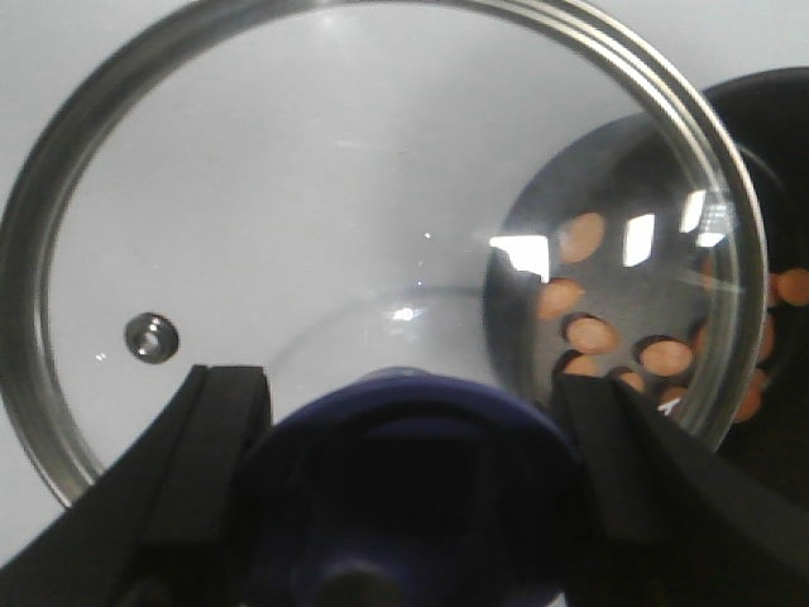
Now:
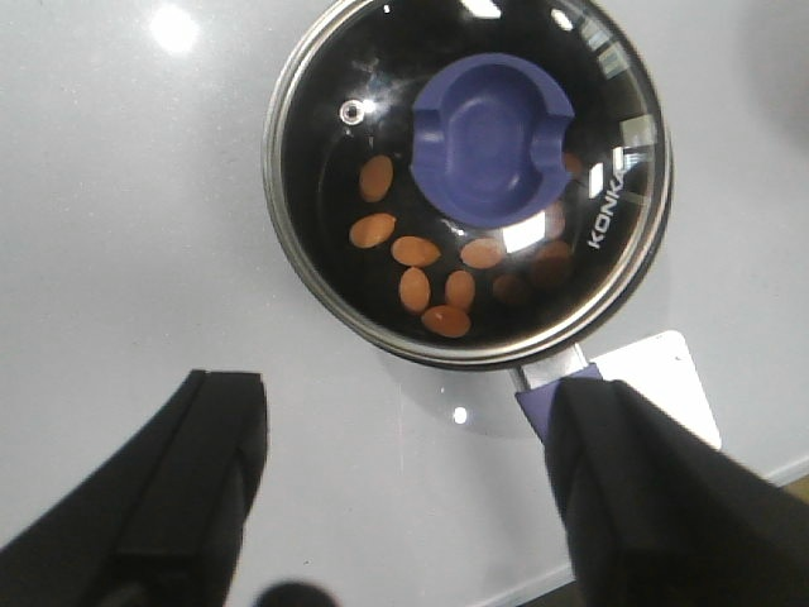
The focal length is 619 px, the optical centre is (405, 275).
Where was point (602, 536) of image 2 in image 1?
on the gripper
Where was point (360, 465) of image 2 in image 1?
hidden
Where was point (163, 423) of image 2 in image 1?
on the gripper
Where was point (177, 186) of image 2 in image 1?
[337, 189]
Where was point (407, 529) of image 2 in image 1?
out of view
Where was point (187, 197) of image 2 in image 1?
[346, 206]
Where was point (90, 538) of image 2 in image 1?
on the gripper
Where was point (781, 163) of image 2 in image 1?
out of view
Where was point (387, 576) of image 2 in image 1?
out of view
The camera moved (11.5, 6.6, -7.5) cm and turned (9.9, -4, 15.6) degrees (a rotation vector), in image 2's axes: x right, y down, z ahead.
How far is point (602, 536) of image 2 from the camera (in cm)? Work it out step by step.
In image 1: it moves with the camera, so can't triangulate
Depth by eye ≈ 8.0 cm
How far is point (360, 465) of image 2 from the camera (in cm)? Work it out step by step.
In image 1: hidden, so can't triangulate
Depth by eye ≈ 34.6 cm
